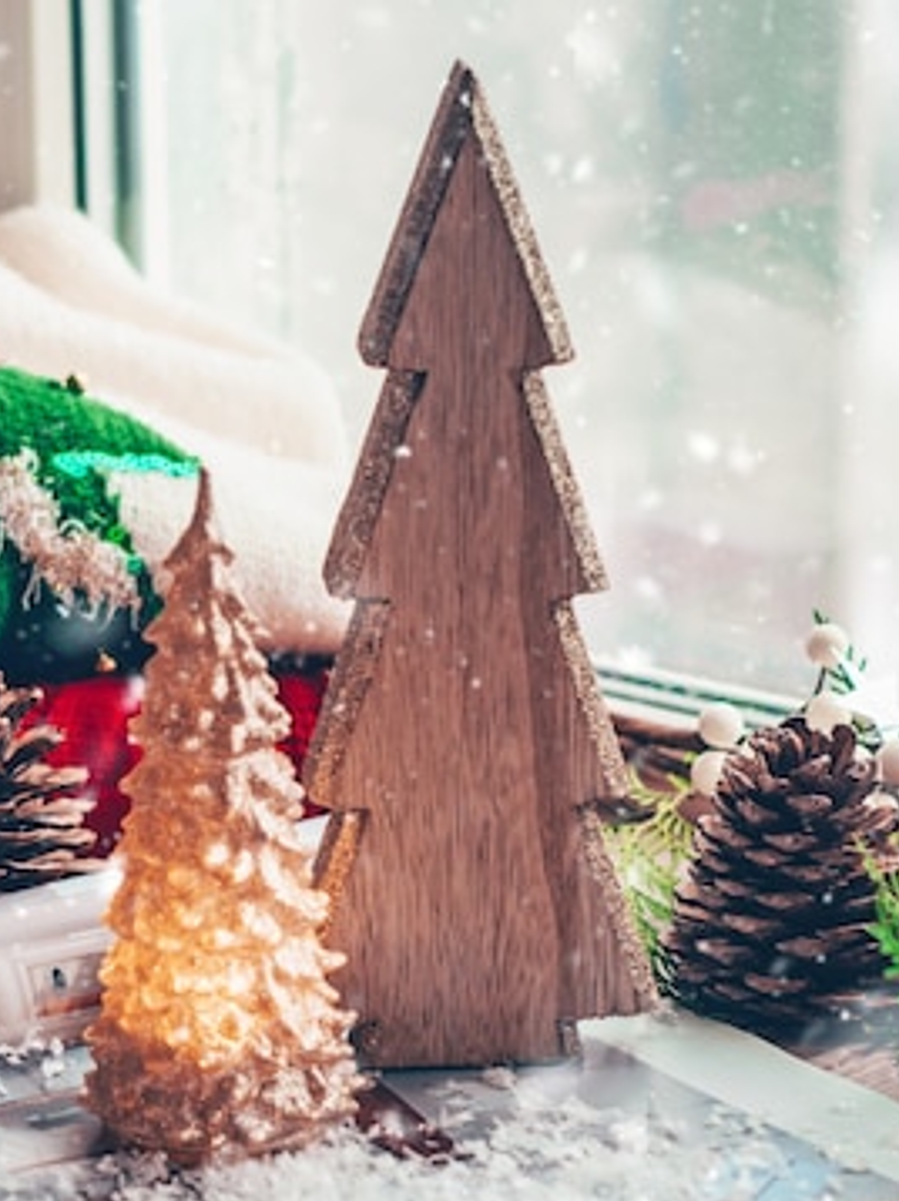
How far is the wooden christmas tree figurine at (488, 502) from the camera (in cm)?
79.4
